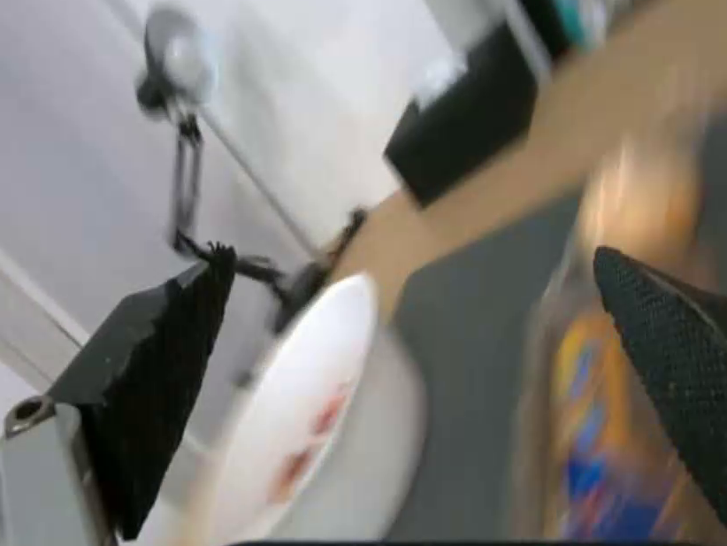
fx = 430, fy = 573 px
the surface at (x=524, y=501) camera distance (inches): 11
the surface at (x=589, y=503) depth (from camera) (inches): 9
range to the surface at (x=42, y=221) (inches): 40
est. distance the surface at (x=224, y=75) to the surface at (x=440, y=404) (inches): 28
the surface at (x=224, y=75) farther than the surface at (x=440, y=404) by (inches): 19
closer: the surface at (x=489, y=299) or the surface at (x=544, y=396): surface at (x=544, y=396)
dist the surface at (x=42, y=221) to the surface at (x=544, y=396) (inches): 44
